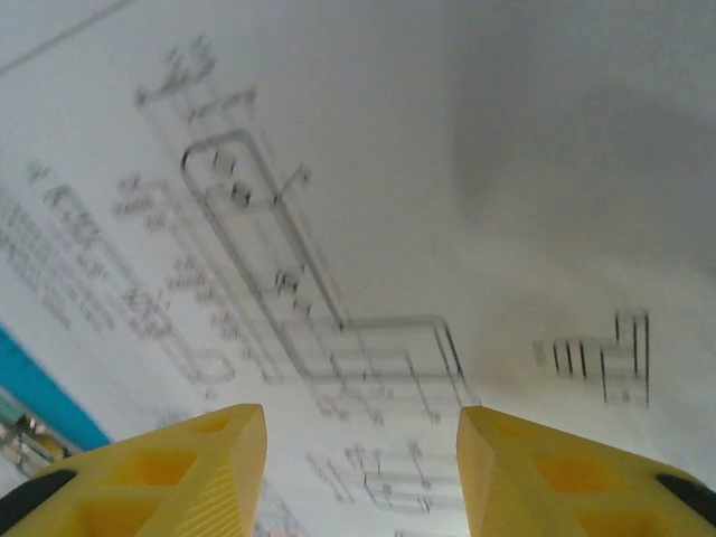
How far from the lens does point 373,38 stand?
0.06 metres

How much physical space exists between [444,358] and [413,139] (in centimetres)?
4.8

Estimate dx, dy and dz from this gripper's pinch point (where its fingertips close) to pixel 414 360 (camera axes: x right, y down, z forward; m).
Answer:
(0.012, -0.013, 0.005)

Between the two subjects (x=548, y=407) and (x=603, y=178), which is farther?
(x=548, y=407)

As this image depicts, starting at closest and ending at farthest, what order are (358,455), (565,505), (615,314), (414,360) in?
(565,505)
(615,314)
(414,360)
(358,455)

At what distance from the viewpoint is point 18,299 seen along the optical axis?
142 millimetres

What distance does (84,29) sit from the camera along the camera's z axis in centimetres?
7.8

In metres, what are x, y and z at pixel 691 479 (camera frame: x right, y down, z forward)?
(0.048, 0.030, 0.063)

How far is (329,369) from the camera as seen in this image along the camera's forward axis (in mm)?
109

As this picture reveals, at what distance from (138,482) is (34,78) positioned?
0.08 m

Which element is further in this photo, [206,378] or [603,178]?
[206,378]

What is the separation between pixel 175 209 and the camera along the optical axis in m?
0.10

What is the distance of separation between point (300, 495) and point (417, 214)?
0.12 m

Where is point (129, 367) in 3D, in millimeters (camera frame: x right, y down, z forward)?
(-76, 33, 146)

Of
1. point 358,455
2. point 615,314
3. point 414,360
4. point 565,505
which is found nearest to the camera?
point 565,505

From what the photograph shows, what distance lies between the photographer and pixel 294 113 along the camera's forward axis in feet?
0.25

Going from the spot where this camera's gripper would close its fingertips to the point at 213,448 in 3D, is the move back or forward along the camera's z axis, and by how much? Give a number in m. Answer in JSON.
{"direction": "back", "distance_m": 0.023}

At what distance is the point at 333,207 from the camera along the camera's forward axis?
0.275 feet

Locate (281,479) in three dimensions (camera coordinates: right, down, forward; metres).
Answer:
(-0.025, 0.071, 0.148)

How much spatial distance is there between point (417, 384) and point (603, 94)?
0.07 m

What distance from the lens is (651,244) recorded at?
0.07 m

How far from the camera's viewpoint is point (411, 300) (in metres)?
0.09

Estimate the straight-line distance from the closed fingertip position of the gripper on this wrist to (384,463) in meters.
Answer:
0.04

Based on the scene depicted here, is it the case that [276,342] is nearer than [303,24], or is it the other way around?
[303,24]

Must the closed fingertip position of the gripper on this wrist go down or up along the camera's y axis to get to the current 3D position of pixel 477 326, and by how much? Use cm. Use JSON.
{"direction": "up", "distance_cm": 2.2}

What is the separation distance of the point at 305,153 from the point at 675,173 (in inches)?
2.26
